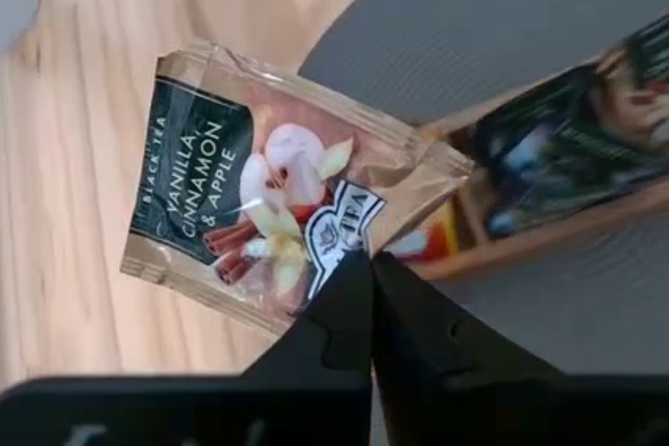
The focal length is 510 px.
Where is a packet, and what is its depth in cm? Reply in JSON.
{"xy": [291, 178], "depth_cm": 11.4}
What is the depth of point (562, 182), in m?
0.223
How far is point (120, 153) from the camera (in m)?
0.422
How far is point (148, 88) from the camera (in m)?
0.427
